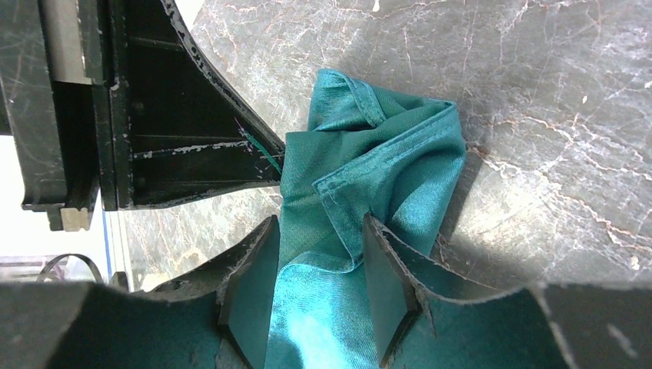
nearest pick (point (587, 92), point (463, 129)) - point (587, 92)
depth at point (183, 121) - 125 mm
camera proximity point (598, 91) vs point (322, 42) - point (598, 91)
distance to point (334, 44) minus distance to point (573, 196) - 91 mm
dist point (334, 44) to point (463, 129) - 103 mm
